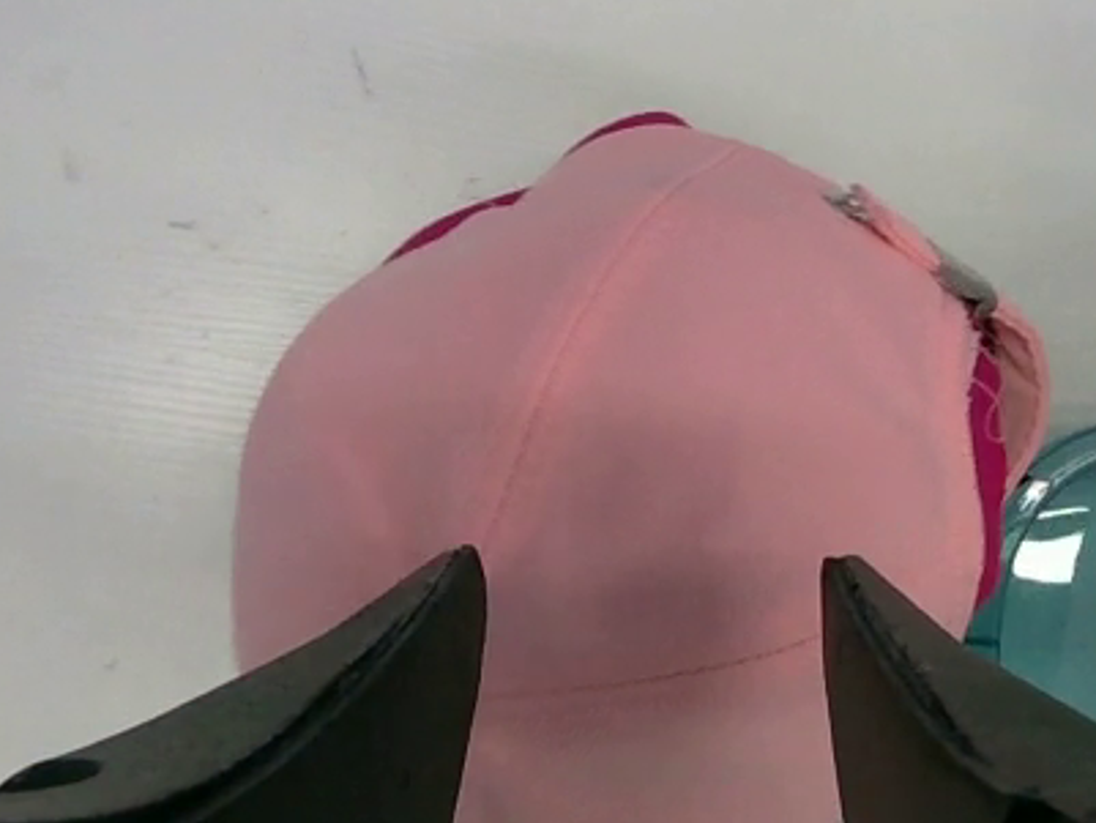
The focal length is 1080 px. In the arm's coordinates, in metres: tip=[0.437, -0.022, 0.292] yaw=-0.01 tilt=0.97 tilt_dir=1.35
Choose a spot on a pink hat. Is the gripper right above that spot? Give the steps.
Pink hat: pixel (520, 419)
Spot straight below the gripper: (479, 525)
Offset right in the image ≈ -0.017 m, ignoring height (the point only appears right of the landing spot because of the viewpoint)
Offset up in the image ≈ 0.022 m
Image right, in the arm's axes = (cos(yaw), sin(yaw)) = (cos(-0.01), sin(-0.01)) = (1.000, -0.010)
Image up, in the arm's axes = (-sin(yaw), cos(yaw)) = (0.010, 1.000)
Move = offset right × image right + offset up × image up = -0.017 × (1.000, -0.010) + 0.022 × (0.010, 1.000) = (-0.017, 0.022) m
Goal = tip + move = (0.437, -0.022) + (-0.017, 0.022) = (0.420, 0.000) m
Distance to move = √((-0.017)² + 0.022²) = 0.028 m
Lined up (within 0.02 m)? 0.028 ≥ 0.02, so no
